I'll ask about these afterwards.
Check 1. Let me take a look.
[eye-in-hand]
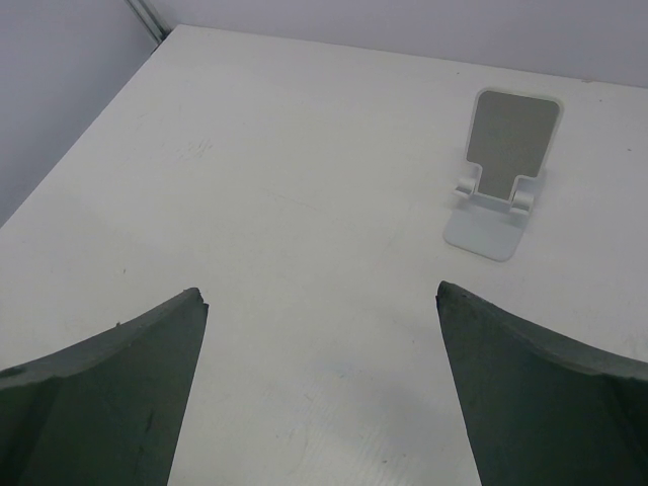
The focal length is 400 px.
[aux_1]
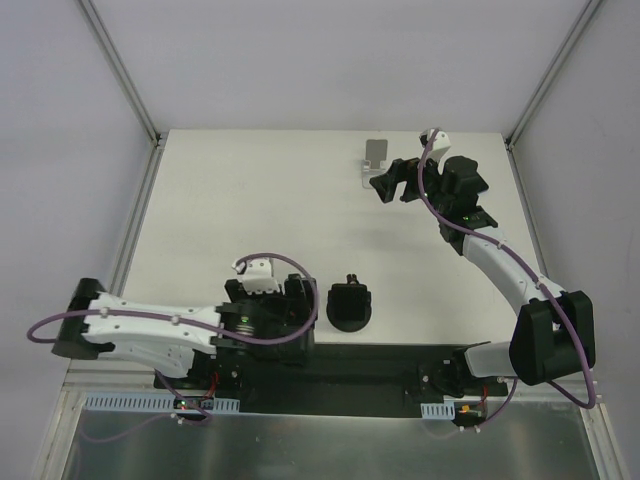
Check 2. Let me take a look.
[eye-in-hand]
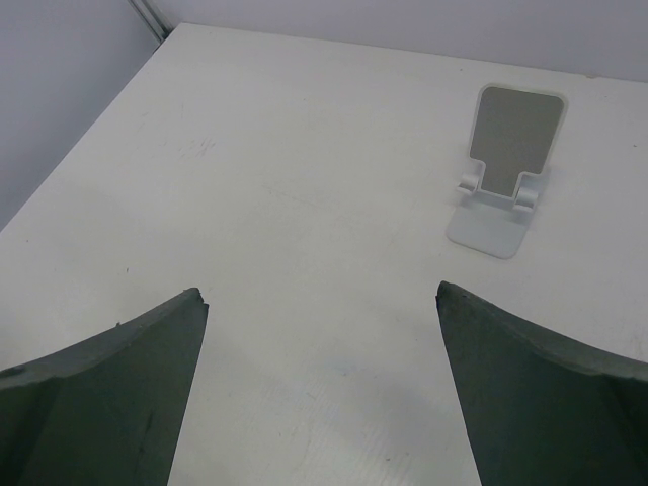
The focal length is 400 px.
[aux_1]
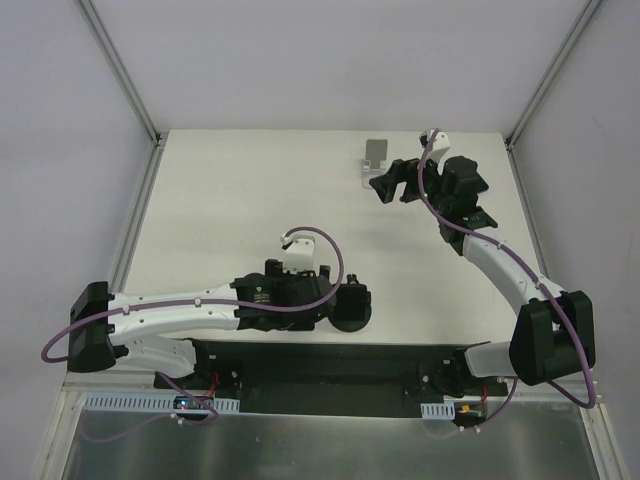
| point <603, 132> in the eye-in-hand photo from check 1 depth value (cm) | 39.2 |
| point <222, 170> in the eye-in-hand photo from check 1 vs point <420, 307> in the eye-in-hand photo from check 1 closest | point <420, 307> in the eye-in-hand photo from check 1 |
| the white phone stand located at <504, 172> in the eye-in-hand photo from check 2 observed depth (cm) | 33.6 |
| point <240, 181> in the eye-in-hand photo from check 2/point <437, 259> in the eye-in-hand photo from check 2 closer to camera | point <437, 259> in the eye-in-hand photo from check 2 |
